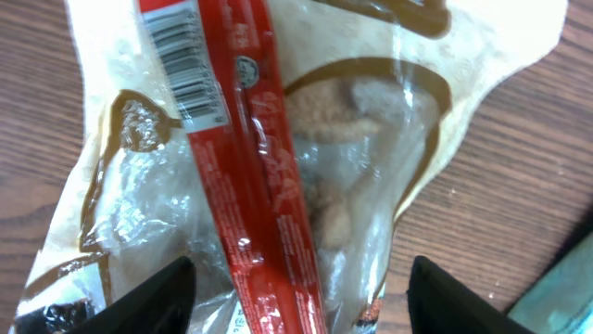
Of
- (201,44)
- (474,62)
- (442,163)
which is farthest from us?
(442,163)

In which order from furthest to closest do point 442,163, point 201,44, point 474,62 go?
point 442,163 > point 474,62 > point 201,44

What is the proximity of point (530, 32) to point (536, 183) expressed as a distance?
0.06 meters

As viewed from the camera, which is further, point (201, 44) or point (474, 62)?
point (474, 62)

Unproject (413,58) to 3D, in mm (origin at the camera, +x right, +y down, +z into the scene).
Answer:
(36, -34, 93)

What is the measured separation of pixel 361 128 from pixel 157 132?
2.74 inches

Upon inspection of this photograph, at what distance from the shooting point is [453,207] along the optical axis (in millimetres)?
127

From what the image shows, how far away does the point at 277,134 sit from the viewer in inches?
3.30

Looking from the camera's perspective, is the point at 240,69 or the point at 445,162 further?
the point at 445,162

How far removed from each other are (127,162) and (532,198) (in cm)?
16.0

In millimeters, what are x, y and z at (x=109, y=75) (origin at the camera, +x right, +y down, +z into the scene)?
(-62, -31, 99)

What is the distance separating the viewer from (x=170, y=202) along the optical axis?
10.6cm

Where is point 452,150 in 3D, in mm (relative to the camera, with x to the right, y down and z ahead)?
(61, -7, 119)

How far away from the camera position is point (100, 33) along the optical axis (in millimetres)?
94

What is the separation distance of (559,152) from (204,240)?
0.14 m

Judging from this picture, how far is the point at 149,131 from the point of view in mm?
103

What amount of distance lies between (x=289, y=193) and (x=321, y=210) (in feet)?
0.06

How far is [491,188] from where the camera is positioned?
12.4 centimetres

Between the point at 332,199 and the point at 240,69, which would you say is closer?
the point at 240,69

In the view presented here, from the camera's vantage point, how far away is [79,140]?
0.12m

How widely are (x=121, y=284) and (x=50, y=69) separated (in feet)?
0.28

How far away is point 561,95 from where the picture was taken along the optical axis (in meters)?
0.11

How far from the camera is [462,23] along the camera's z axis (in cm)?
8.8
